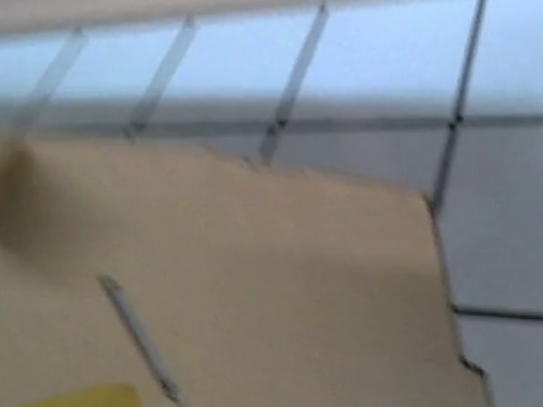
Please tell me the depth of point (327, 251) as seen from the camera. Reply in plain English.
I'd estimate 15.9 cm.
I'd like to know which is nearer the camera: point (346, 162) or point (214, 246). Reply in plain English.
Point (214, 246) sits closer.
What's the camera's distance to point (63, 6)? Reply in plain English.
I'd estimate 56.7 cm.
